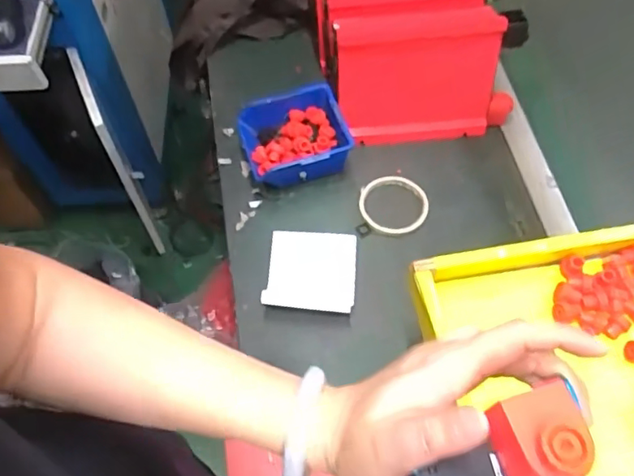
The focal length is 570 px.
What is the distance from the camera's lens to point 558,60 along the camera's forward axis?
3.681 feet

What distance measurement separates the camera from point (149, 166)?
1500 millimetres

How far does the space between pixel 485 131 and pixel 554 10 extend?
1.427 ft

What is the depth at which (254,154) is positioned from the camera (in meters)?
0.73

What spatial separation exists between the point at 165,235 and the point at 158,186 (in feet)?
0.44

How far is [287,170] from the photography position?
69.7 centimetres

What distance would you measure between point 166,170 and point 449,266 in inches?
45.84

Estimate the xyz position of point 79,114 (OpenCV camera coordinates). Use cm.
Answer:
(-45.8, -23.9, 109.5)

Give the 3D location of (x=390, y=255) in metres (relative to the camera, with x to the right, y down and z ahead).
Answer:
(0.090, 0.021, 0.696)

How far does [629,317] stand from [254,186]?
0.46 metres

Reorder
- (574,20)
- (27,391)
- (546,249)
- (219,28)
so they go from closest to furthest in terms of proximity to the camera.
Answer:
(27,391)
(546,249)
(219,28)
(574,20)

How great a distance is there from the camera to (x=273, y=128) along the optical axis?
76.7 cm

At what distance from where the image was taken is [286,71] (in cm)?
85.8

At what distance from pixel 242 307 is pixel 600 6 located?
0.86 m

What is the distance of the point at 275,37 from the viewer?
2.891ft

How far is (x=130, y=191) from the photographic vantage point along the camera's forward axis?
3.831 feet

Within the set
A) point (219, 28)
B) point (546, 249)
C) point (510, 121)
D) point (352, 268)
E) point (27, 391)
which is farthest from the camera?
point (219, 28)

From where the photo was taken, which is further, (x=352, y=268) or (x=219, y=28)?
(x=219, y=28)

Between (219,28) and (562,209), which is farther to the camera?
(219,28)

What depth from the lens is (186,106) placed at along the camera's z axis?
1.61 meters

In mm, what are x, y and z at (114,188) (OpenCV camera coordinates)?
(-493, -122, 1382)

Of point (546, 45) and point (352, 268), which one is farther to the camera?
point (546, 45)

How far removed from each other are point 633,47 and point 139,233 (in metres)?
1.19
